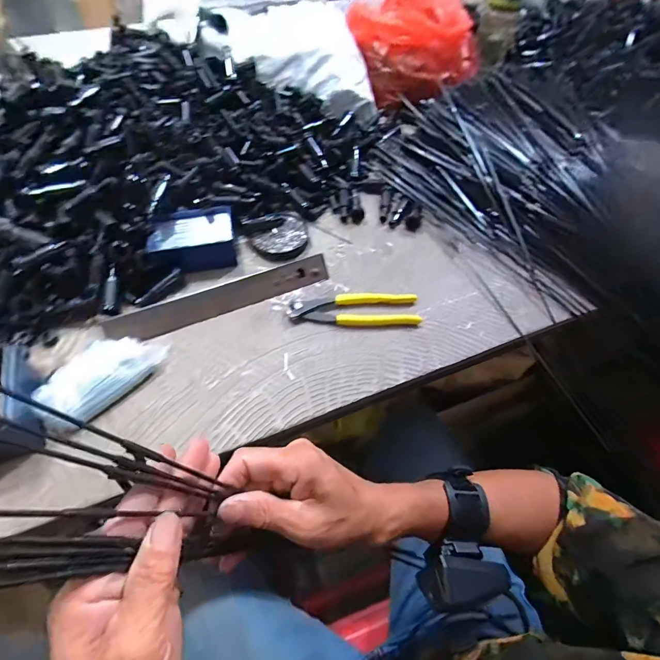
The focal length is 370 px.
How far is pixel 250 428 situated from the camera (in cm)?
39.5

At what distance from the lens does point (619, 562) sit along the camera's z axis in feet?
0.845

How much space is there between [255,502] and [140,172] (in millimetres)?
475

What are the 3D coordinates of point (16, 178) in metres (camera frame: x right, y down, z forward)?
(-0.407, -0.197, 0.484)

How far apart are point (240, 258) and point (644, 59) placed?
92.7 centimetres

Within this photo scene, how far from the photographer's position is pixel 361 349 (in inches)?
17.84

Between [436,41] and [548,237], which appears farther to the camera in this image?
[436,41]

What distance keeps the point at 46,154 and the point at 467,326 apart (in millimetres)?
602

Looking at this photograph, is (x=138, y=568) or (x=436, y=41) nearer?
(x=138, y=568)

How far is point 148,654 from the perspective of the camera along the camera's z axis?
0.536 ft

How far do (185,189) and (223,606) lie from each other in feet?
1.805

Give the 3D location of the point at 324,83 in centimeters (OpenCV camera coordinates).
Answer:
(-1.1, -44.0, 66.7)

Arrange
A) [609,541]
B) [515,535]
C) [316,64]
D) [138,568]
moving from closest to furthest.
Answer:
[138,568], [609,541], [515,535], [316,64]

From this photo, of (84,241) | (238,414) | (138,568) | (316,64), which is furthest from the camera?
(316,64)

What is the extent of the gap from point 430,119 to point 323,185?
0.733ft

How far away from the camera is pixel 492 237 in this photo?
55.2 cm

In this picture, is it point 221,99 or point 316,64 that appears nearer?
point 221,99

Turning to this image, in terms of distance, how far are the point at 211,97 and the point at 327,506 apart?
2.023 feet

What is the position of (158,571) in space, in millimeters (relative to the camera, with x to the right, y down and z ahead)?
(-84, 118, 183)

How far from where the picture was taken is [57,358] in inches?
17.41

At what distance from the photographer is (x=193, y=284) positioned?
20.17 inches

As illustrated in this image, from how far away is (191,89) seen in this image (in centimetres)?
57.2

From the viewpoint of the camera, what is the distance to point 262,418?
0.401m
